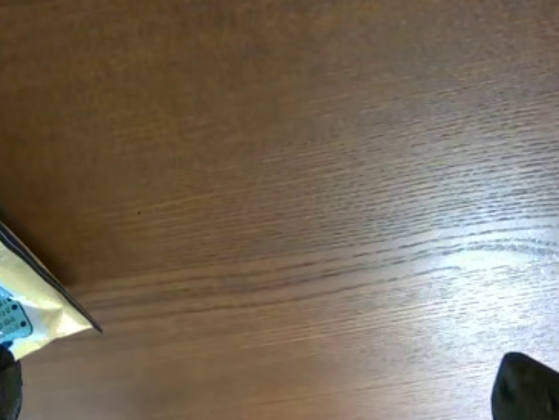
distance from camera to the spot at 532,26? Answer: about 213 mm
Say the depth of the spot at 382,146. Answer: about 233 mm
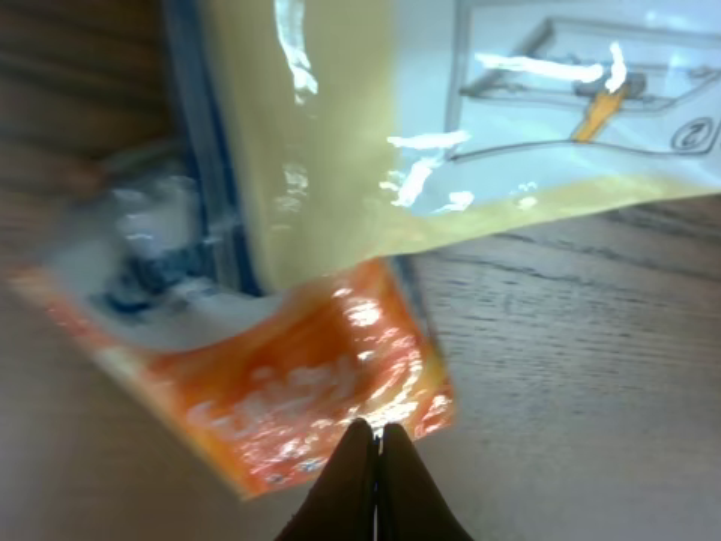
distance from camera to the spot at 289,331? Answer: about 89 mm
Say the depth of the spot at 251,508. Answer: about 172 mm
